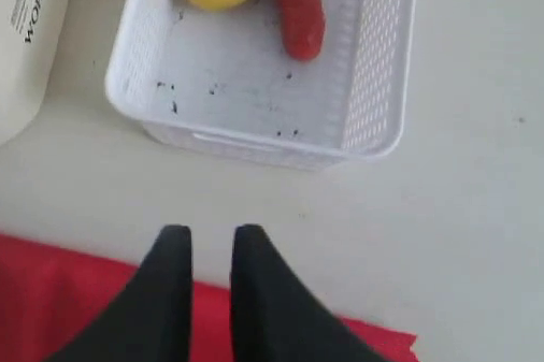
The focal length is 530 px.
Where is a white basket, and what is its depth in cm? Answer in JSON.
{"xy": [266, 20], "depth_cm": 36.2}
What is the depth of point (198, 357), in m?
0.302
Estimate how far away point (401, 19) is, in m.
0.275
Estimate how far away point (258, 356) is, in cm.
8.0
